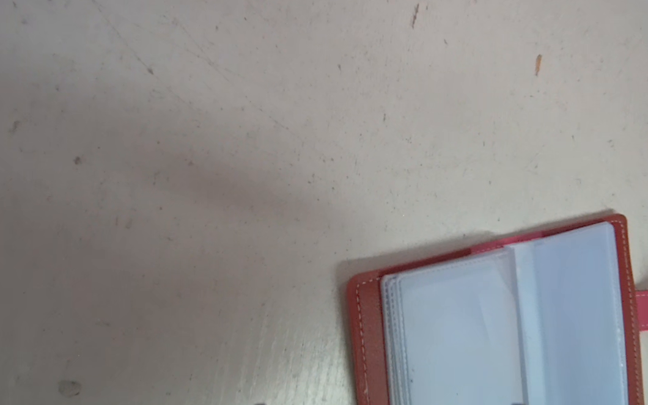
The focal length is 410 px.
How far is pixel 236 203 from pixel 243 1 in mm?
64

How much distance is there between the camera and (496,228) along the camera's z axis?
0.17 metres

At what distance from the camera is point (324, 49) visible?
0.15m

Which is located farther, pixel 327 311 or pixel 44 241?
pixel 327 311

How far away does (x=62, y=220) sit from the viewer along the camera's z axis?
0.430 ft

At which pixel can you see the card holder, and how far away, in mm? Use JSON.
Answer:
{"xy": [497, 346], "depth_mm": 156}

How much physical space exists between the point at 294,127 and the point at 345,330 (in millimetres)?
72

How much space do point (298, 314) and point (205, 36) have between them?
9.3 centimetres

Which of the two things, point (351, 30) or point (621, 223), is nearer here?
point (351, 30)

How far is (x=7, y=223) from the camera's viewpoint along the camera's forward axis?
0.419 feet

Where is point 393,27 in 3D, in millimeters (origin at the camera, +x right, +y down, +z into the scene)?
(29, -65, 160)

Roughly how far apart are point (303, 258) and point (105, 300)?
60 mm

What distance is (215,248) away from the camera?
142 mm

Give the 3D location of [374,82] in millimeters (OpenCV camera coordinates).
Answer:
(21, -44, 157)

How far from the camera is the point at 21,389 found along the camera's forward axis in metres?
0.13

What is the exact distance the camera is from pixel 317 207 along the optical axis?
0.497ft

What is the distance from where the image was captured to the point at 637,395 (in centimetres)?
19.5

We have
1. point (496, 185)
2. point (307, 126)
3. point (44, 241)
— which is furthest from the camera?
point (496, 185)
